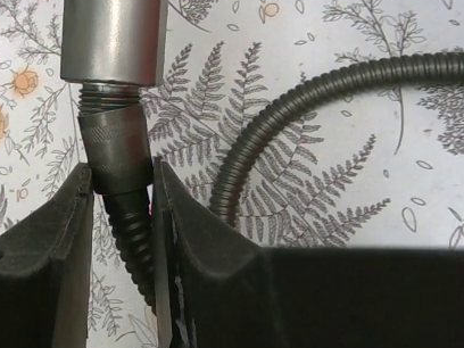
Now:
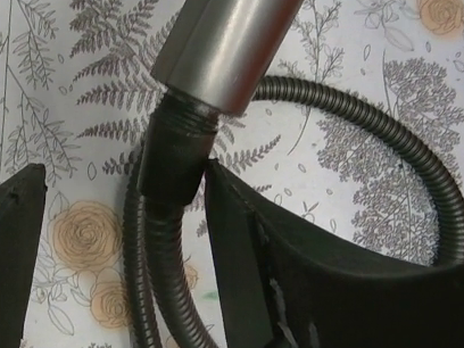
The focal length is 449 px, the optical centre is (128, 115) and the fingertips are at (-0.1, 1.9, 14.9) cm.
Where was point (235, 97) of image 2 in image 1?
[141, 65]
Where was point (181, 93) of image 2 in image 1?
[84, 82]
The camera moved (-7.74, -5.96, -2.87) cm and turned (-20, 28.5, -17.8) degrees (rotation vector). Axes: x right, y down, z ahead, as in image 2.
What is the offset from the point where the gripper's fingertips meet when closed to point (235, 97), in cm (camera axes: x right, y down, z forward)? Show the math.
Same point in image 1: (141, 65)
Lens distortion: small
Without the rotation = (141, 65) rotated by (20, -28.5, 17.8) degrees = (-62, -157)
Disparity in x = -62 - 235 = -297 px
Pixels from centre = -62 - 128 = -190 px
Depth = (focal length · move right - pixels from centre · move ahead) / disparity = (449 · (-7.74) - (-190) · (-2.87)) / (-297) = (-3475.26 - 545.3) / (-297) = -4020.56 / (-297) = 13.5 cm
Right of the camera = (x - centre x) · depth / focal length = (235 - 128) · 13.5 / 449 = 3.2 cm
Down from the camera = (y - centre y) · depth / focal length = (97 - 115) · 13.5 / 449 = -0.5 cm
Offset = (right, down, depth) - fingertips = (3.2, -0.5, 13.5) - (-0.1, 1.9, 14.9) = (3.3, -2.4, -1.4) cm
Between the fingers? no
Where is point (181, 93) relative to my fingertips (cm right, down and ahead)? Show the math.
Same point in image 1: (84, 82)
Lens distortion: small
Without the rotation = (84, 82) rotated by (20, -28.5, 17.8) degrees = (-147, -172)
Disparity in x = -147 - 181 = -328 px
Pixels from centre = -147 - 128 = -275 px
Depth = (focal length · move right - pixels from centre · move ahead) / disparity = (449 · (-7.74) - (-275) · (-2.87)) / (-328) = (-3475.26 - 789.25) / (-328) = -4264.51 / (-328) = 13.0 cm
Right of the camera = (x - centre x) · depth / focal length = (181 - 128) · 13.0 / 449 = 1.5 cm
Down from the camera = (y - centre y) · depth / focal length = (93 - 115) · 13.0 / 449 = -0.6 cm
Offset = (right, down, depth) - fingertips = (1.5, -0.6, 13.0) - (-0.1, 1.9, 14.9) = (1.6, -2.5, -1.9) cm
Between the fingers? no
